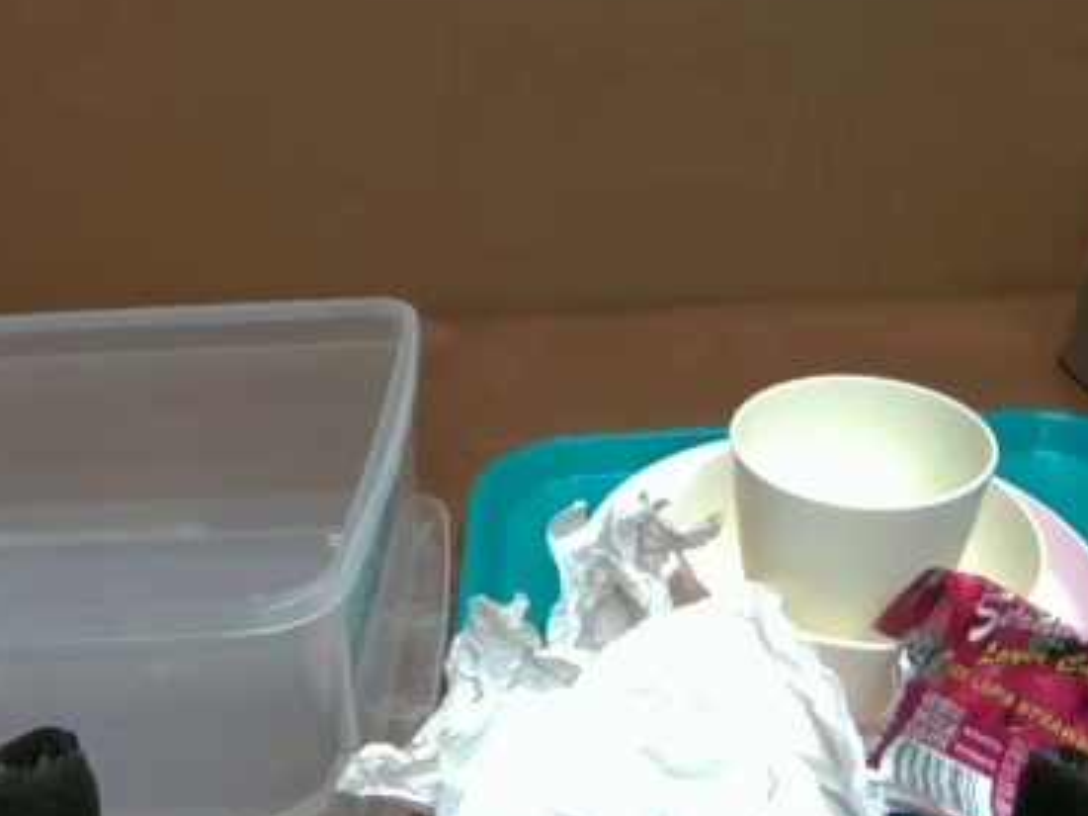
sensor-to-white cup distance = 30.4 centimeters
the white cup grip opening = 6.6 centimeters
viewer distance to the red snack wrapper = 25.8 centimeters
